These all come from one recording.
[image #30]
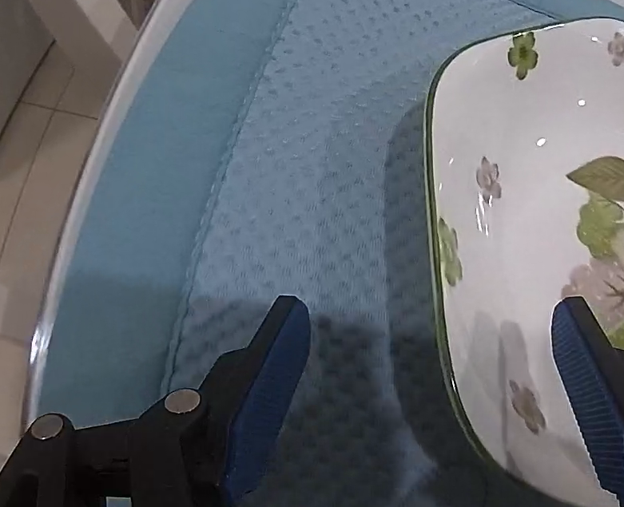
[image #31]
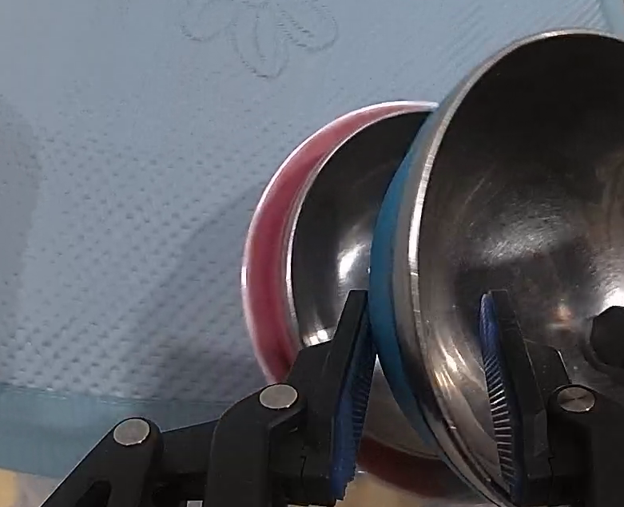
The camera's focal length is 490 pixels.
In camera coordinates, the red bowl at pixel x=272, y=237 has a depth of 0.138 m.
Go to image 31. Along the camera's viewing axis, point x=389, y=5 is 0.252 m out.
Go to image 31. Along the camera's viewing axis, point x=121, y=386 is 0.186 m out.
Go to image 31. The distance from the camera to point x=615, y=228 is 0.135 m.
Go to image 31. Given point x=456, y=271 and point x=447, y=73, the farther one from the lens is point x=447, y=73.
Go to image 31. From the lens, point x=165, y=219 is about 0.204 m away.
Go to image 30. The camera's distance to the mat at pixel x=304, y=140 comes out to 0.151 m.
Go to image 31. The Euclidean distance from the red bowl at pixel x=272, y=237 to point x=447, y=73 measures 0.171 m.
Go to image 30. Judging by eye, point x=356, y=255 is 0.143 m from the camera.
